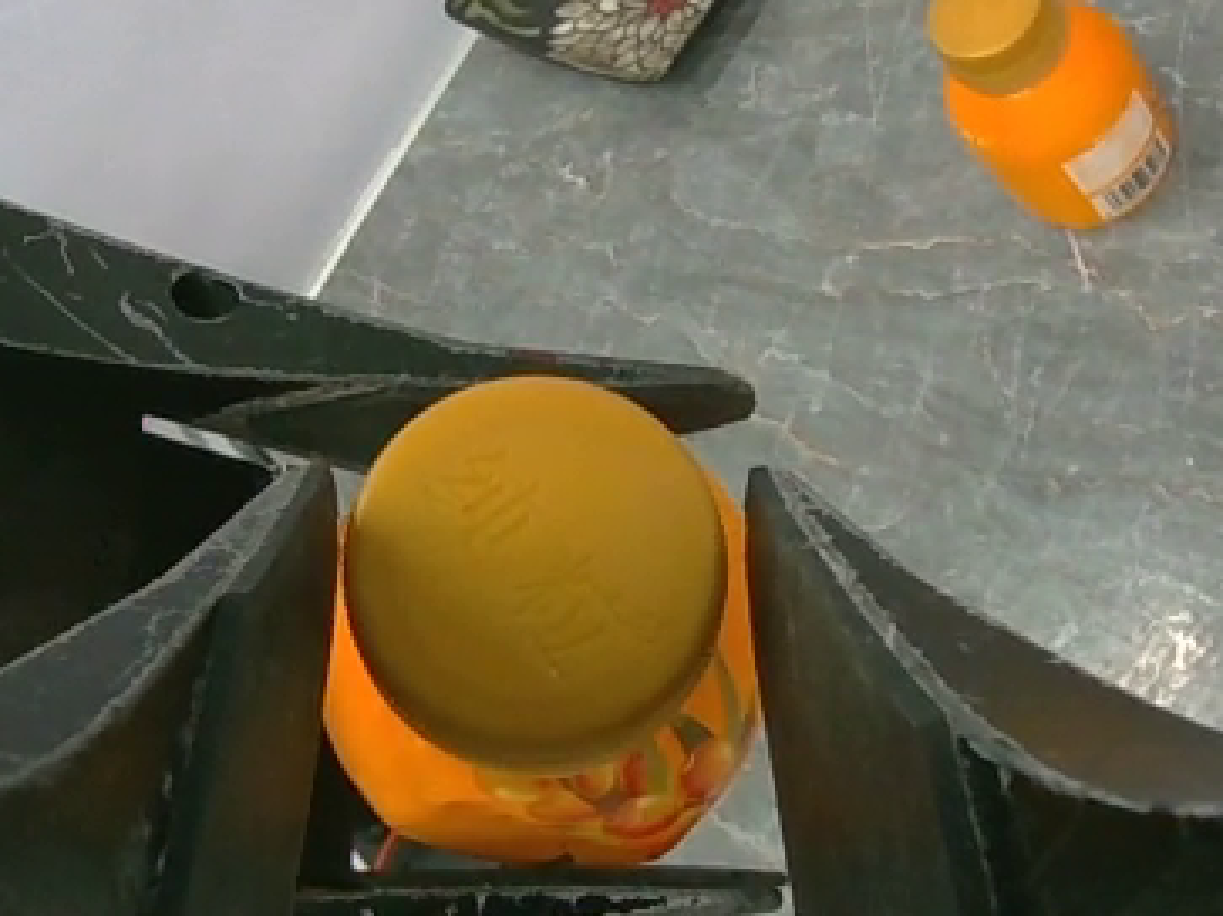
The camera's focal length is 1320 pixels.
Copying the photo's arrangement of the cap seen at 534,560 and the orange-liquid bottle seen at 1056,106 onto a shelf, which side would the orange-liquid bottle seen at 1056,106 occupy, left or right?

right

Which edge of the photo, right or left, is the orange-liquid bottle seen at 1056,106 farther from?

left

If a sensor reports each object's distance from the lens in meters, which reading would be lower, the cap seen at 534,560 or the orange-liquid bottle seen at 1056,106?

the cap

Someone ordered these by distance from the lens, farthest first: the cap seen at 534,560, then the orange-liquid bottle seen at 1056,106. Is that wrong or correct?

wrong

